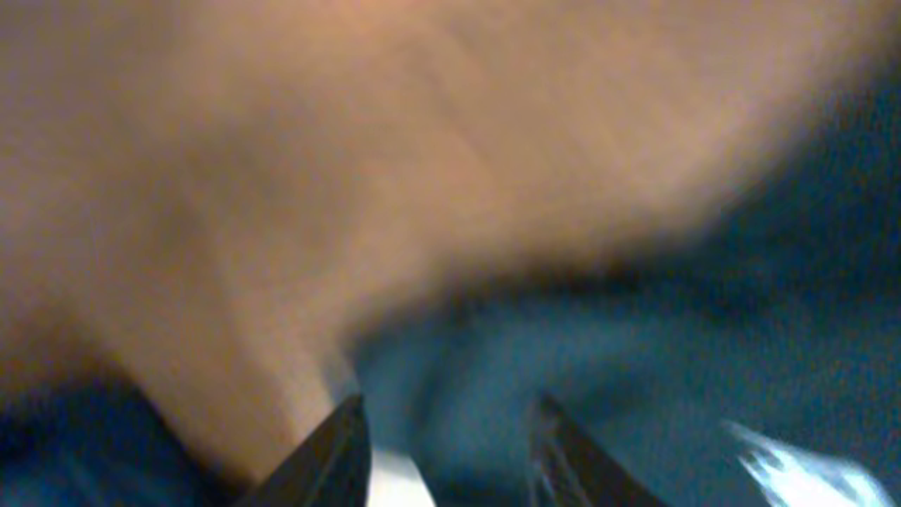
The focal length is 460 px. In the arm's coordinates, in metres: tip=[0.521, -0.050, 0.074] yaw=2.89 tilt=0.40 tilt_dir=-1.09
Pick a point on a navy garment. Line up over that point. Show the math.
Navy garment: at (746, 337)
Spot straight below the gripper: (504, 317)
Offset right in the image ≈ 0.077 m
Offset up in the image ≈ 0.001 m
Image right, in the arm's axes = (cos(yaw), sin(yaw)) = (cos(2.89), sin(2.89)) = (-0.969, 0.249)
Image up, in the arm's axes = (-sin(yaw), cos(yaw)) = (-0.249, -0.969)
Move = offset right × image right + offset up × image up = 0.077 × (-0.969, 0.249) + 0.001 × (-0.249, -0.969) = (-0.075, 0.018) m
Goal = tip + move = (0.521, -0.050) + (-0.075, 0.018) = (0.446, -0.032) m
Length of the move = √((-0.075)² + 0.018²) = 0.077 m
Lined up before moving (within 0.02 m)? 0.077 ≥ 0.02, so no
